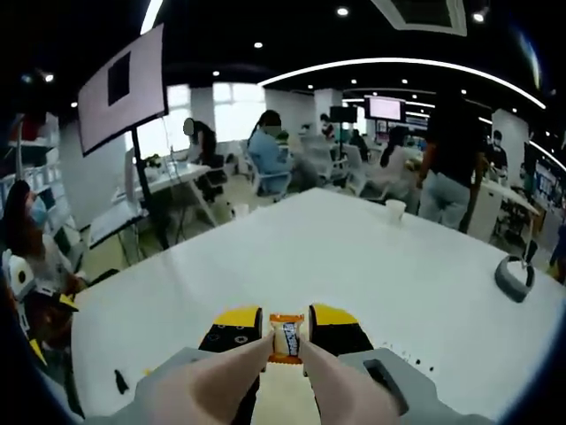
the point at (248,174) observed depth (meters): 4.53
the point at (279,186) depth estimate (meters): 1.79
the point at (224,79) depth (meters): 3.76
the point at (210,95) distance from lens (meters): 3.72
closer to viewer the point at (203,173) vs the point at (280,92): point at (203,173)
